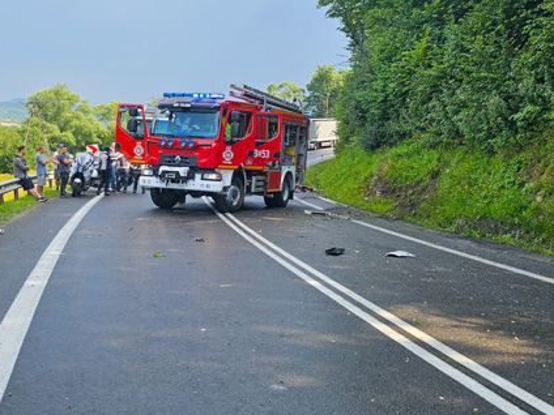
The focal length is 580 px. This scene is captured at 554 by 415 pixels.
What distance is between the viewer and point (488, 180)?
533 inches

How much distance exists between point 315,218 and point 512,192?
449 centimetres

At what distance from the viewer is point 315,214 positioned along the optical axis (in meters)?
15.7

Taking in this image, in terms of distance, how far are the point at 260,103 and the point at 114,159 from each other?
9765mm

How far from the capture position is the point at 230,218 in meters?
14.5

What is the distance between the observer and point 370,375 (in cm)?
438

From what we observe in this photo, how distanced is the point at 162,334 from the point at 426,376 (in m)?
2.18

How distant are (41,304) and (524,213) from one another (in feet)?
30.1

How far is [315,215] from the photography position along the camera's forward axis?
50.6ft

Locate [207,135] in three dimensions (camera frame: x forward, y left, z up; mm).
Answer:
(15443, 1902, 1948)

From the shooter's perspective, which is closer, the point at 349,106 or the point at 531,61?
the point at 531,61

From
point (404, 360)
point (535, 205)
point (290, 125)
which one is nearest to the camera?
point (404, 360)

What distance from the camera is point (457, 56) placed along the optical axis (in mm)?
16939

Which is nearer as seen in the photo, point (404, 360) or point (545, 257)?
point (404, 360)

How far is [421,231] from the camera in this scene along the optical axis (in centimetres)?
1236

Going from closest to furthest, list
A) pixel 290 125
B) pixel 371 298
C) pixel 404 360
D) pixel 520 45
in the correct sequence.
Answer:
pixel 404 360 → pixel 371 298 → pixel 520 45 → pixel 290 125

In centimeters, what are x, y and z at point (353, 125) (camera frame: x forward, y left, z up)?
(2738, -342, 379)

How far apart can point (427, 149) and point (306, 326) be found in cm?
1305

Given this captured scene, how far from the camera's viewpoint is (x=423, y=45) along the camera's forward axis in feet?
63.5

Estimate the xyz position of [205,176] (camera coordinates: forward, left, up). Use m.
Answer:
(15.35, 1.92, 0.82)

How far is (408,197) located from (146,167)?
7380mm

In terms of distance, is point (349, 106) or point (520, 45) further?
point (349, 106)

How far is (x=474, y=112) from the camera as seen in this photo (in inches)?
590
